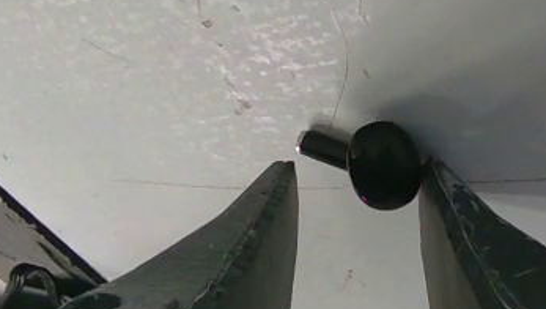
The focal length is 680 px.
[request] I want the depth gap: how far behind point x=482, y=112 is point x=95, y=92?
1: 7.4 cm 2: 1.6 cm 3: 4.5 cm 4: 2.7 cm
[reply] 1
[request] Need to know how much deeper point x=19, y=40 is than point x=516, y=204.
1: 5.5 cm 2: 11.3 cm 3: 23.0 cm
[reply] 1
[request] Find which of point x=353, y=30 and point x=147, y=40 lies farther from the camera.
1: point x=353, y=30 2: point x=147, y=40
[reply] 2
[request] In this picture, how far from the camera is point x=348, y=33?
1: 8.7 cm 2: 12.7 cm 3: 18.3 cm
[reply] 2
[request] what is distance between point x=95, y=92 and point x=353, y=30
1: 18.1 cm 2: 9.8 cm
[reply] 2
